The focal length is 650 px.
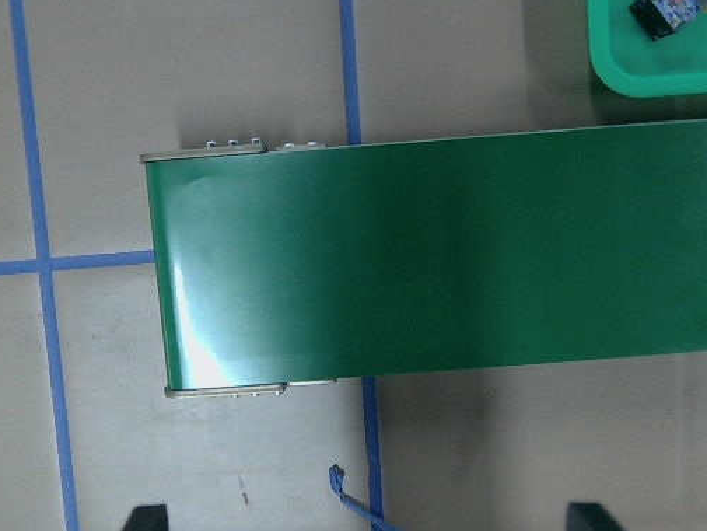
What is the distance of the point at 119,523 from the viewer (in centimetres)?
49.8

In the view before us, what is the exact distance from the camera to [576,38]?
480 mm

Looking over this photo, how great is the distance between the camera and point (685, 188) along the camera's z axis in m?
0.42

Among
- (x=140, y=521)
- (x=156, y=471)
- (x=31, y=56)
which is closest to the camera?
(x=140, y=521)

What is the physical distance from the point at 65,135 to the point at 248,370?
0.23 meters

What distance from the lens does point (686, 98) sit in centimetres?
48.7

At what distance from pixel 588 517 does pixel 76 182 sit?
437 millimetres

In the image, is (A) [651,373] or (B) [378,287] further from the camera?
(A) [651,373]

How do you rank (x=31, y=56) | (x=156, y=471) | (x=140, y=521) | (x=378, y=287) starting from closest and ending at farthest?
1. (x=140, y=521)
2. (x=378, y=287)
3. (x=31, y=56)
4. (x=156, y=471)

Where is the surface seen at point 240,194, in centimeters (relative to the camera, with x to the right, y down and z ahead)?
(-7.2, -4.5, 40.8)

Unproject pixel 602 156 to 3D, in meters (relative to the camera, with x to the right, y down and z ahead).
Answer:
(0.156, -0.068, 0.415)

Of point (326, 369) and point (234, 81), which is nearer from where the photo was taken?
point (326, 369)

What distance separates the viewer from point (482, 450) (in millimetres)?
504

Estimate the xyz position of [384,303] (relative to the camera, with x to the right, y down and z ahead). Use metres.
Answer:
(0.020, 0.024, 0.418)

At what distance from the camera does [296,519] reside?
19.81 inches

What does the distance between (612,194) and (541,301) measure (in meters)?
0.08

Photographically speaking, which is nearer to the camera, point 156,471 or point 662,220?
point 662,220

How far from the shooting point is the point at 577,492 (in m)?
0.51

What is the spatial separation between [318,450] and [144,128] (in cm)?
27.7

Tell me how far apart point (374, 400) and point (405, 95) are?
0.751 feet

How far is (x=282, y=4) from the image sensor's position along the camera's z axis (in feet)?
1.54

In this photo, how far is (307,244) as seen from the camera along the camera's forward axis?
41.2 cm

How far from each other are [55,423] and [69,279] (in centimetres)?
11.3
